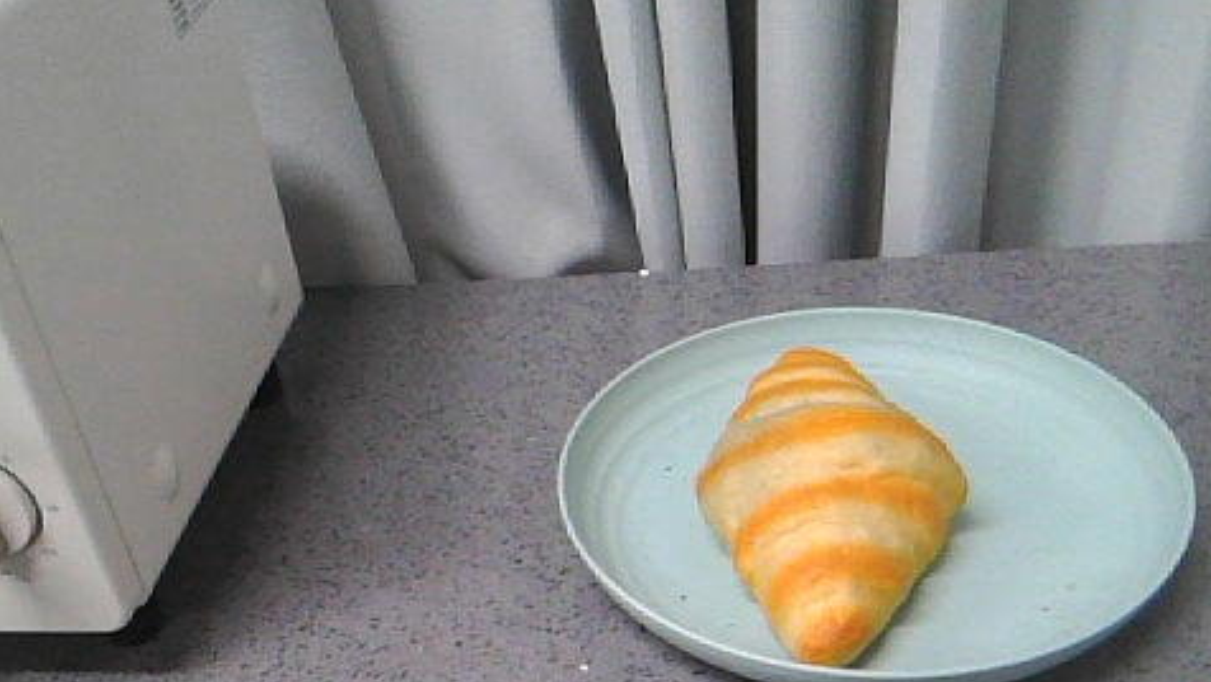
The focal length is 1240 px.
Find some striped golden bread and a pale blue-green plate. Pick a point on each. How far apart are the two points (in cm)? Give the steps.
Striped golden bread: pixel (835, 497), depth ≈ 37.6 cm
Pale blue-green plate: pixel (1072, 530), depth ≈ 40.6 cm
Difference across the image ≈ 8.4 cm
Depth difference = 40.6 - 37.6 = 3.0 cm
Total distance = sqrt(difference across the image^2 + depth difference^2) = sqrt(8.4^2 + 3.0^2) = 8.9 cm
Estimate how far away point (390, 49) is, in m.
0.57
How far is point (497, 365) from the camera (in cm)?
54.1
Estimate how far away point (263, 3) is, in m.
0.54
